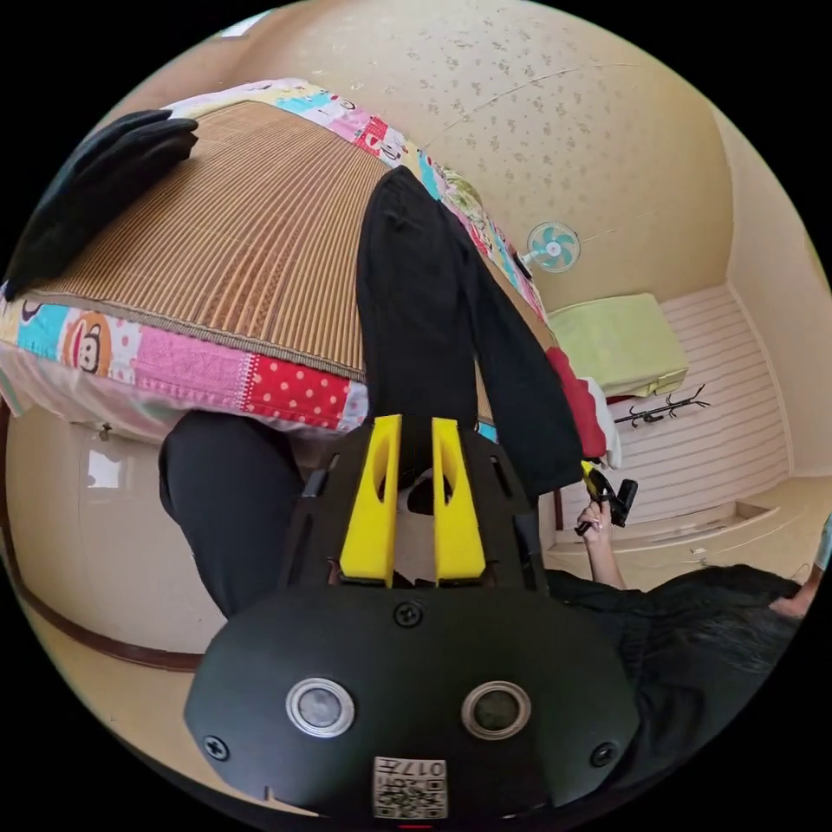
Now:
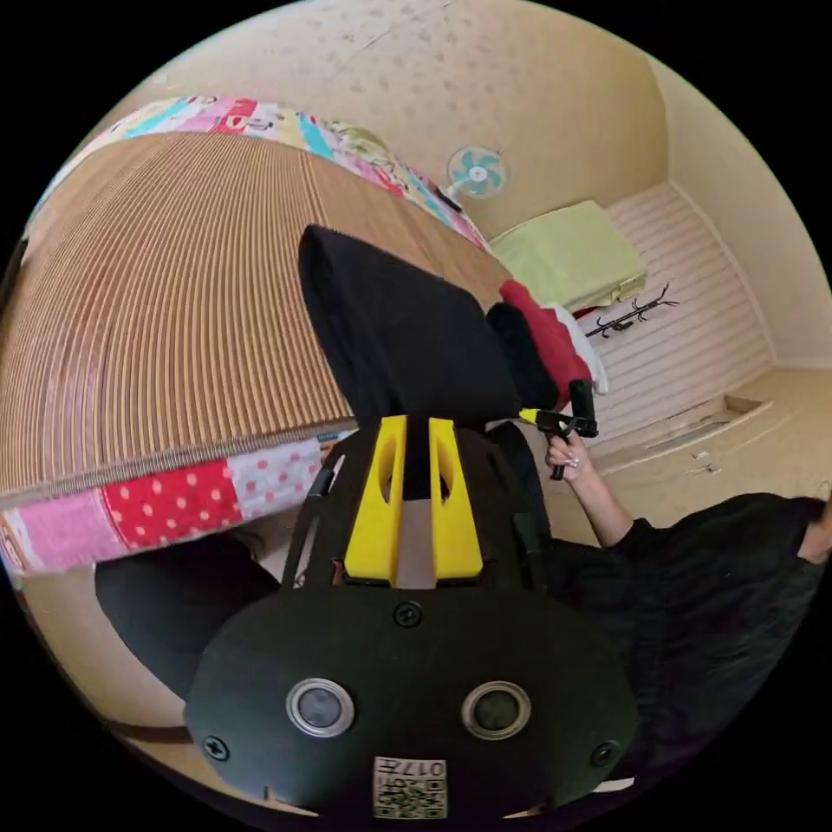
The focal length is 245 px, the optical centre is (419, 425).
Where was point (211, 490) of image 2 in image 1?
[334, 397]
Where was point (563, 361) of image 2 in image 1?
[585, 426]
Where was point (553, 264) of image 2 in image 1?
[601, 347]
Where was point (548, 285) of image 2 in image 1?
[590, 364]
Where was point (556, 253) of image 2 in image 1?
[606, 337]
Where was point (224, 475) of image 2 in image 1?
[347, 392]
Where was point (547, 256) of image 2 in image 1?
[597, 338]
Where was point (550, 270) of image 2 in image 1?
[597, 352]
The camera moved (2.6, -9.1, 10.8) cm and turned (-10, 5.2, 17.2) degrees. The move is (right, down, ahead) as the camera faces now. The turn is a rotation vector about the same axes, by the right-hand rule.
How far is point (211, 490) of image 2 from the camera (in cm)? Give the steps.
In image 1: (334, 397)
Lens distortion: too large to triangulate
Depth ≈ 14.1 cm
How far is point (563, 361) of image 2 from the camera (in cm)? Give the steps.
In image 1: (585, 426)
Lens distortion: too large to triangulate
Depth ≈ 60.1 cm
